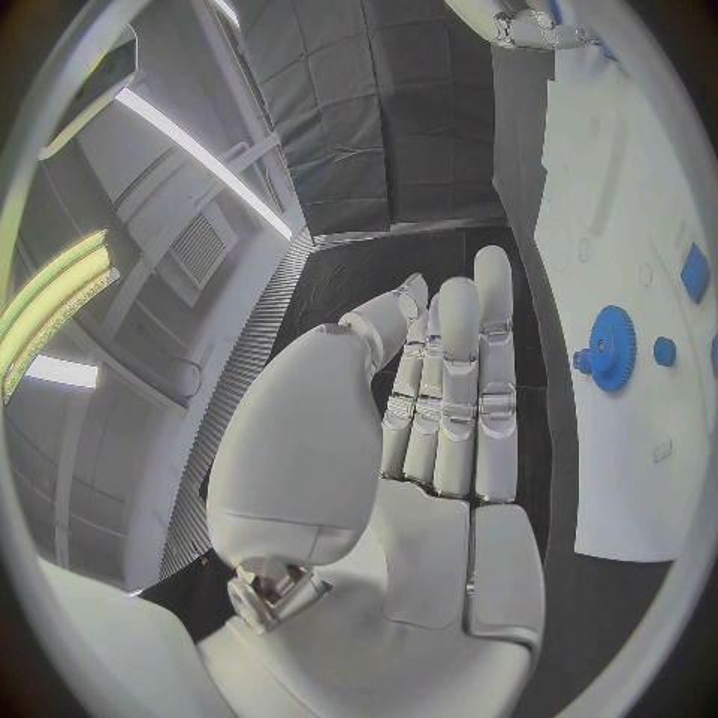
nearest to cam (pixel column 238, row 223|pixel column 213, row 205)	pixel column 213, row 205
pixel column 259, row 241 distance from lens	2.11 meters
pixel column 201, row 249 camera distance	1.53 meters
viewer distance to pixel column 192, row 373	1.46 meters
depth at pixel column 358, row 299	1.11 meters
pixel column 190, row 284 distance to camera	1.54 meters
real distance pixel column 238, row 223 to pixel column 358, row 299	1.80 meters
